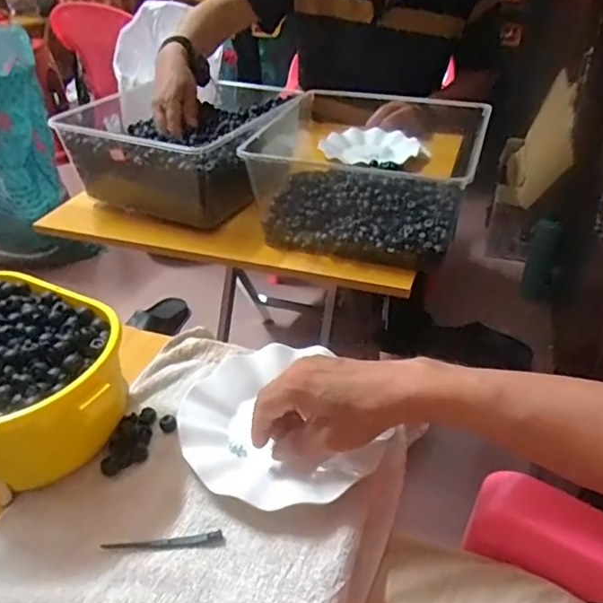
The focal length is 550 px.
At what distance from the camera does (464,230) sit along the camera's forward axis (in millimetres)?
1734

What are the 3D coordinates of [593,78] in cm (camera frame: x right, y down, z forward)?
(67.2, -51.3, 127.9)

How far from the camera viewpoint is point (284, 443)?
0.47 m

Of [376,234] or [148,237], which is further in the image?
[148,237]

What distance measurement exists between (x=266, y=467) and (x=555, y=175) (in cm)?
133.6

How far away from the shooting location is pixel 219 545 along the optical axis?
42.3 centimetres

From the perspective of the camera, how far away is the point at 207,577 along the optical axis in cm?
40.4

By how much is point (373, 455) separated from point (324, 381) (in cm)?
9.5

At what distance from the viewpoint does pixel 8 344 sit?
0.46 m

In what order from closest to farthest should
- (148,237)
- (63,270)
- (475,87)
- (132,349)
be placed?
(132,349) → (148,237) → (475,87) → (63,270)

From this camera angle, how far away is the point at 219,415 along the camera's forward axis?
0.52 meters

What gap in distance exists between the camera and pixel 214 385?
21.45 inches

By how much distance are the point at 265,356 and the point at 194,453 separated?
134mm

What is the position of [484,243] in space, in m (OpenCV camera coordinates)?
(0.530, -0.168, 1.614)

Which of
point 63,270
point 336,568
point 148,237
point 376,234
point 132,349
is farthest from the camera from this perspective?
point 63,270

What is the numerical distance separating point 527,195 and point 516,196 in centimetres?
3.7

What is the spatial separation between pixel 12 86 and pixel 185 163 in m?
0.90

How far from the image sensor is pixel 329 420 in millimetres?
426

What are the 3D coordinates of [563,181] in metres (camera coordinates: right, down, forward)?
(0.694, -0.317, 1.471)

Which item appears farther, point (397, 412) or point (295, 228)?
point (295, 228)

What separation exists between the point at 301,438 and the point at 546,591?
221 millimetres

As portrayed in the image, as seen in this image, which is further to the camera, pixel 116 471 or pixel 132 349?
pixel 132 349

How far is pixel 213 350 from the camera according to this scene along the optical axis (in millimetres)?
608
